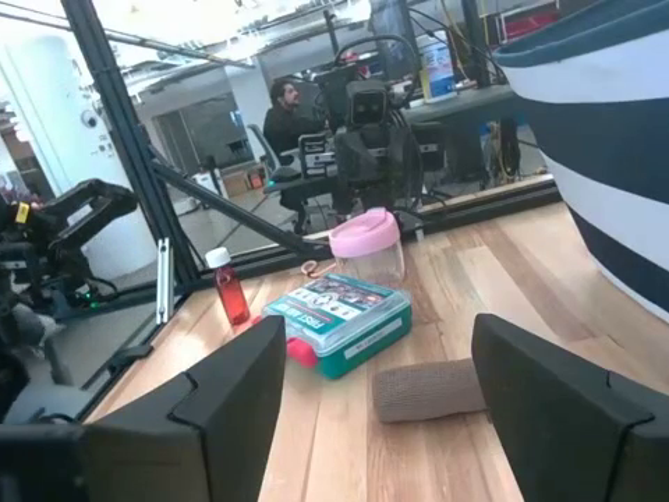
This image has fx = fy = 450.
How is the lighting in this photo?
The scene is brightly lit, with the ceiling area at the top looking washed out.
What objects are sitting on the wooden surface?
A red bottle, a first aid box, a pink-lidded container, a brown fabric roll, a copper-coloured item and a striped basket.
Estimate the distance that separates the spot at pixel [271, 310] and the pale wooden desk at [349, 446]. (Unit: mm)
207 mm
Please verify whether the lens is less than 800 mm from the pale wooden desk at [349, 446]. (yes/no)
yes
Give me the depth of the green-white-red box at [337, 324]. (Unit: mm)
445 mm
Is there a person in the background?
Yes, someone in dark clothes is sitting in the background.
